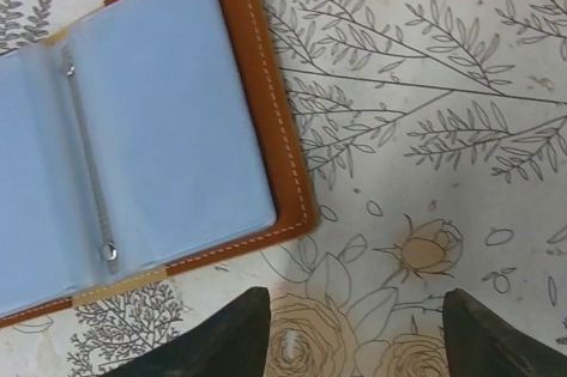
How much further along its pointing direction must the tool tip go to reach the level of the brown card holder at pixel x=281, y=125? No need to be exact. Answer: 55 mm
Left or right of the claw is the brown card holder at pixel x=281, y=125? Answer: left
